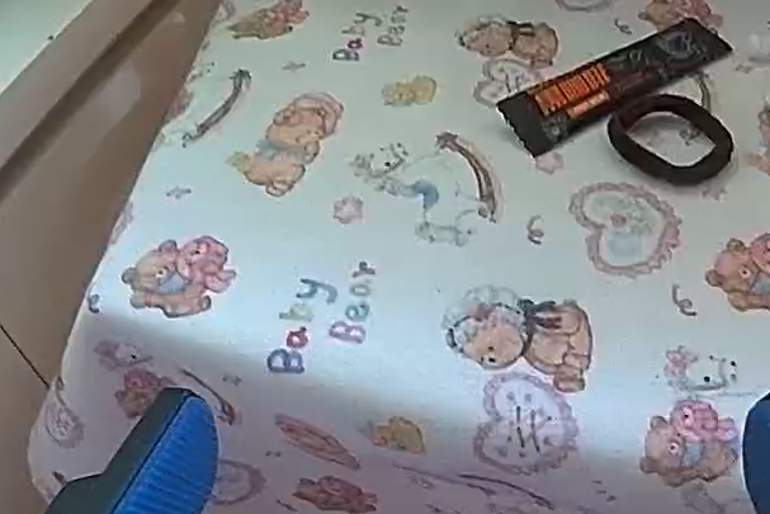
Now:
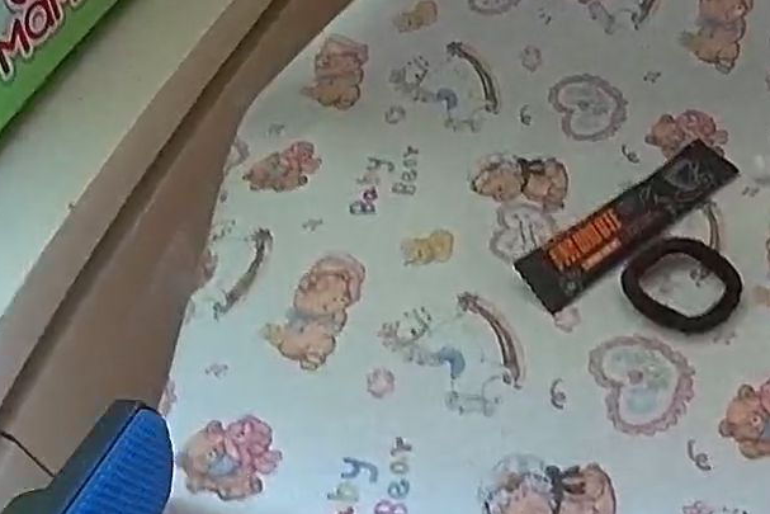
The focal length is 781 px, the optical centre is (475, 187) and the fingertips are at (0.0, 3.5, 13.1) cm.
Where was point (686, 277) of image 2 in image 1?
[675, 135]
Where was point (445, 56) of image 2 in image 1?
out of view
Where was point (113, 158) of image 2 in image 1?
[98, 0]
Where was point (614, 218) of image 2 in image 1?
[603, 73]
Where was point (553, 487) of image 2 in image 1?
[526, 320]
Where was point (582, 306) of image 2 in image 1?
[566, 152]
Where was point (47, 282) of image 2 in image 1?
[14, 114]
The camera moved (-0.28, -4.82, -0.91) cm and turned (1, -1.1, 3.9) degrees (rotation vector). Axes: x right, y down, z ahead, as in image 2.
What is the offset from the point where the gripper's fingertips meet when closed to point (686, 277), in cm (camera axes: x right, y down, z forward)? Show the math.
Same point in image 1: (675, 135)
Lens distortion: small
Without the rotation = (675, 135) rotated by (-1, 1.1, -3.9) degrees = (687, 134)
Shift in y = 134 - 277 = -143 px
Pixels from centre = 134 - 187 = -53 px
Depth = (focal length · move down - pixels from centre · move ahead) / shift = (781 · (-4.82) - (-53) · (-0.91)) / (-143) = (-3764.42 - 48.23) / (-143) = -3812.65 / (-143) = 26.7 cm
Right of the camera ≈ 7.4 cm
Down from the camera ≈ 3.2 cm
From the fingertips = (right, down, depth) - fingertips = (7.4, 3.2, 26.7) - (0.0, 3.5, 13.1) = (7.4, -0.3, 13.6) cm
Between the fingers? no
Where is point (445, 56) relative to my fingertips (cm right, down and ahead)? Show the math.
Same point in image 1: out of view, so can't triangulate
Depth ≈ 33.4 cm
Right of the camera = (x - centre x) · depth / focal length = (445 - 475) · 33.4 / 781 = -1.3 cm
Down from the camera = (y - centre y) · depth / focal length = (56 - 187) · 33.4 / 781 = -5.6 cm
From the fingertips = (right, down, depth) - fingertips = (-1.3, -5.6, 33.4) - (0.0, 3.5, 13.1) = (-1.3, -9.1, 20.3) cm
Between the fingers? no
